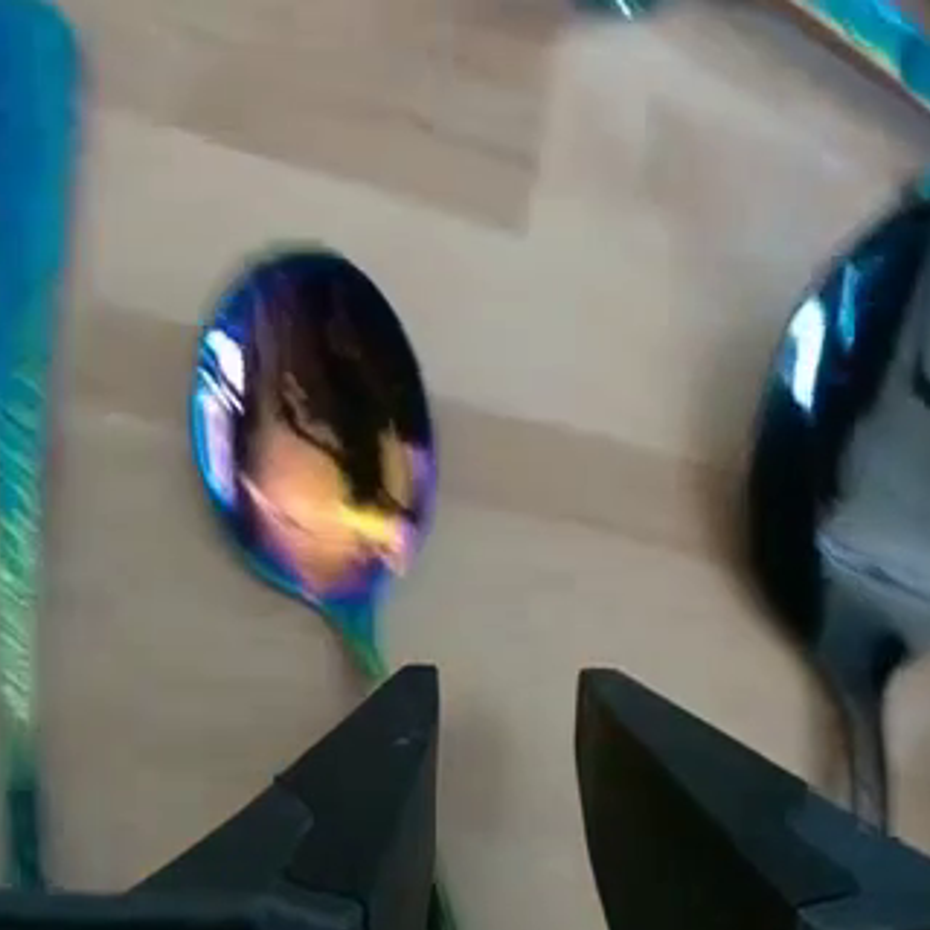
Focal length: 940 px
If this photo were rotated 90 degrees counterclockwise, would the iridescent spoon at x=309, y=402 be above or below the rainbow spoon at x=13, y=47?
above
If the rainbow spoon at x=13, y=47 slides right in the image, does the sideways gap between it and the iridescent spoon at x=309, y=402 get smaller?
yes
